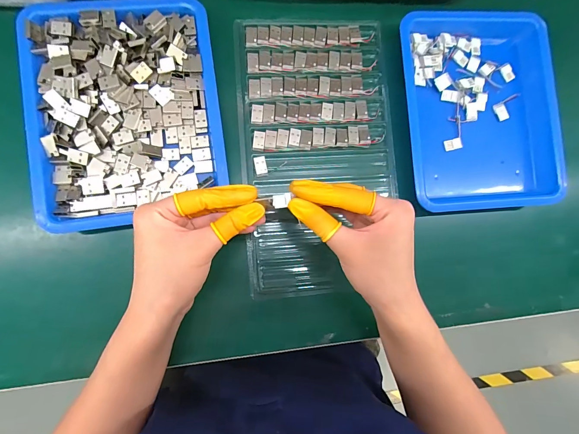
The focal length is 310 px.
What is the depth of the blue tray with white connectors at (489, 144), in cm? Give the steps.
Edges: (477, 11), (477, 210)
Physical size: about 22.0 cm
Apparent size = 210 - 11 = 199 px
Distance = focal length * physical size / apparent size = 310 * 22.0 / 199 = 34.3 cm
